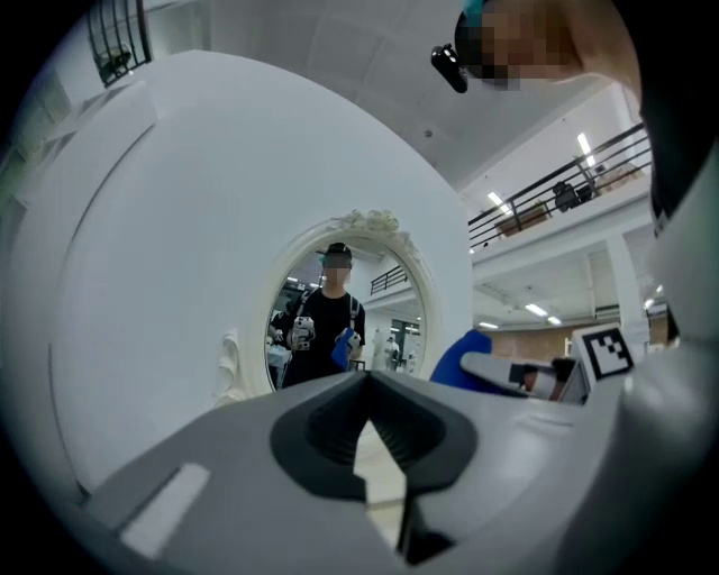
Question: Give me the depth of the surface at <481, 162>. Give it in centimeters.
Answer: 269.1 centimeters

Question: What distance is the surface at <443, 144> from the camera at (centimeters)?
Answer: 305.6 centimeters

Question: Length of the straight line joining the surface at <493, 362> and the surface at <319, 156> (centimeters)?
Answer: 71.3 centimeters

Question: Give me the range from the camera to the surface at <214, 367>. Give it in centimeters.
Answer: 28.9 centimeters

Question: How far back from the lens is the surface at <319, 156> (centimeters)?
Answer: 50.5 centimeters

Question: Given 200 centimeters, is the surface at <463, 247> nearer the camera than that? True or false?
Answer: true

